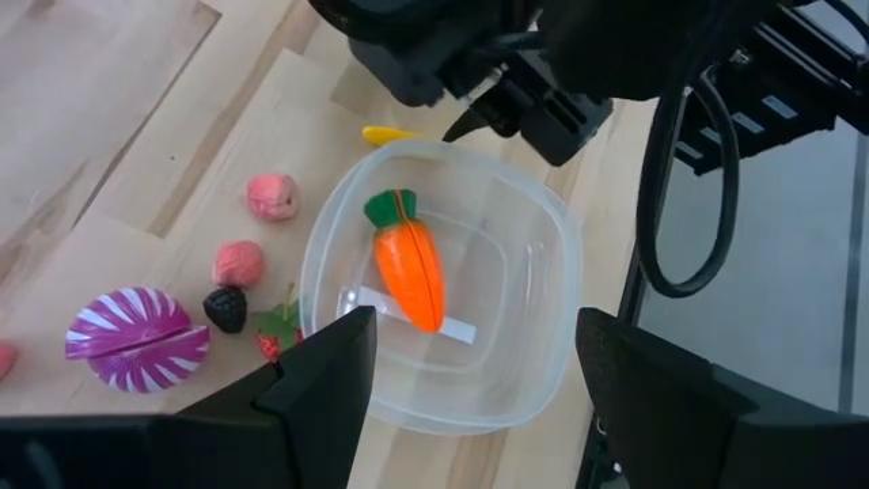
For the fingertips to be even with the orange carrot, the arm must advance 149 millimetres.
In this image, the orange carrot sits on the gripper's left.
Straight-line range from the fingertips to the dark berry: 191 millimetres.
